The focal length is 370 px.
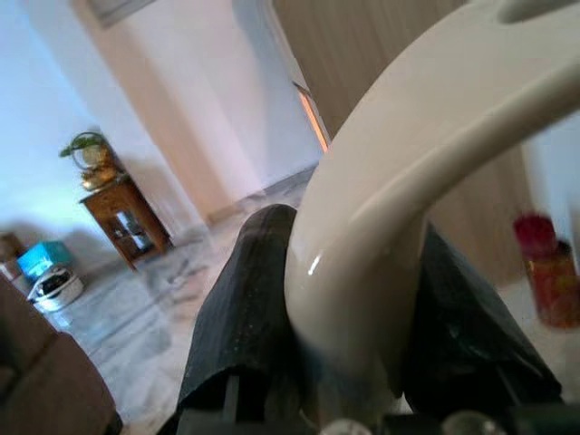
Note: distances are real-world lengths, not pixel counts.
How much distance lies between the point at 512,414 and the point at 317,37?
849 millimetres

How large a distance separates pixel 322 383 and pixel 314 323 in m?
0.013

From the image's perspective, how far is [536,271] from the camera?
851 mm

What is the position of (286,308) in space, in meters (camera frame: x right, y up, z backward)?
(-0.001, -0.017, -0.064)

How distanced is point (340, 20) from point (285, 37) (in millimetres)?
122

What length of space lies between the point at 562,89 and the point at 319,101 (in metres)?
0.839

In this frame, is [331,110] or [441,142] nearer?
[441,142]

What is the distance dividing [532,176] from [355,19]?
1.893ft

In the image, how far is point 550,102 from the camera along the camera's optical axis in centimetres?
5.7

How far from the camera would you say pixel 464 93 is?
0.065 m

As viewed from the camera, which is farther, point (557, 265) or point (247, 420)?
point (557, 265)

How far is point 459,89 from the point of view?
6.6cm

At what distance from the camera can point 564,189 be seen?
826 millimetres

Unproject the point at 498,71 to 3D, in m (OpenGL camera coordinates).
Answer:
(0.035, 0.024, -0.062)

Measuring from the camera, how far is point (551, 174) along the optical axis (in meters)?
0.842

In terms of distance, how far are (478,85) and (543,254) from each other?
934 mm

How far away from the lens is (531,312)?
98.2cm

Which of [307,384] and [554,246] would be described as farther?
[554,246]

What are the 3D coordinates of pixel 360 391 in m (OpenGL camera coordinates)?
(0.013, -0.033, -0.066)

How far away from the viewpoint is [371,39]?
80.7 cm

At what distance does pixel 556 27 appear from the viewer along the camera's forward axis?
0.061 m
